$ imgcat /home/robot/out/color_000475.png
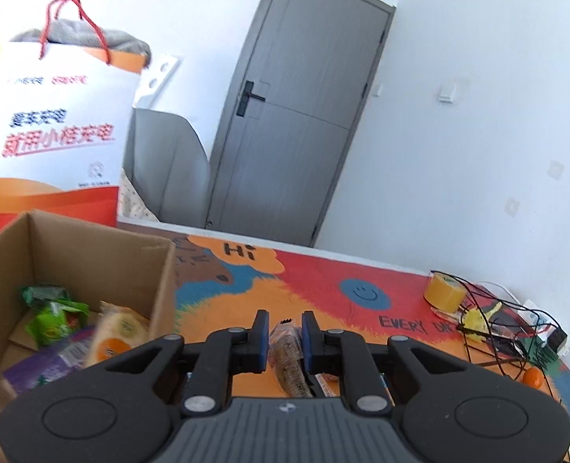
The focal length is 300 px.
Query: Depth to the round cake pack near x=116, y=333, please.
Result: The distance between the lens and the round cake pack near x=116, y=333 is 164 mm.
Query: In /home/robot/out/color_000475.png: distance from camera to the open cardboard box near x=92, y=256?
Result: By my estimate, the open cardboard box near x=92, y=256 is 218 mm from the camera.
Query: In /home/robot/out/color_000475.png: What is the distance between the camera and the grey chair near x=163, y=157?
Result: From the lens, the grey chair near x=163, y=157 is about 829 mm away.
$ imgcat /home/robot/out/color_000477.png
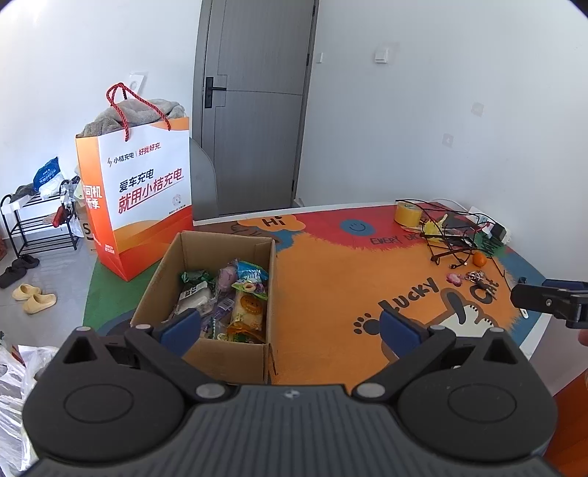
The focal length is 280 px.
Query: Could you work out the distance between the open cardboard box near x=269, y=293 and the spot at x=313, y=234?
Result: A straight line from the open cardboard box near x=269, y=293 to the spot at x=313, y=234 would be 352 mm long.
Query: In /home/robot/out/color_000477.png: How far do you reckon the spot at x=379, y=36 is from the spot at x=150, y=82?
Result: As the crow flies, the spot at x=379, y=36 to the spot at x=150, y=82 is 1447 mm.
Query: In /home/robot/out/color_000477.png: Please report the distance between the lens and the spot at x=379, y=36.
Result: The z-distance from the camera to the spot at x=379, y=36 is 1097 mm.
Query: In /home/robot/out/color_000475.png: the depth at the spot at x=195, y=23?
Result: The spot at x=195, y=23 is at a depth of 1387 mm.
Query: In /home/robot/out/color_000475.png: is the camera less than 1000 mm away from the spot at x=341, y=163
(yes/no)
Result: No
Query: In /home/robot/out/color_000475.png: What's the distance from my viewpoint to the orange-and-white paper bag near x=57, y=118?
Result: The orange-and-white paper bag near x=57, y=118 sits 248 mm from the camera.
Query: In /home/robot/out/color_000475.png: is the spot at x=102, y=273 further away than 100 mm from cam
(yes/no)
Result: Yes
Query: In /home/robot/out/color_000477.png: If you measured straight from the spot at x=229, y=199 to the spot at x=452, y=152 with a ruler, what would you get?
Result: Measured point to point, the spot at x=229, y=199 and the spot at x=452, y=152 are 1663 mm apart.
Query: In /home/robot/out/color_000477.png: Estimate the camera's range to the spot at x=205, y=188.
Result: From where the picture was taken, the spot at x=205, y=188 is about 1012 mm away.
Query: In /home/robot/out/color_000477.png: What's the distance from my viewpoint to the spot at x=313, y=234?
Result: The range from the camera to the spot at x=313, y=234 is 648 mm.
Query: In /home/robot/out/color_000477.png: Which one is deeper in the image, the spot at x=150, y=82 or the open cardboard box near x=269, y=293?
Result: Of the open cardboard box near x=269, y=293 and the spot at x=150, y=82, the camera is farther from the spot at x=150, y=82.
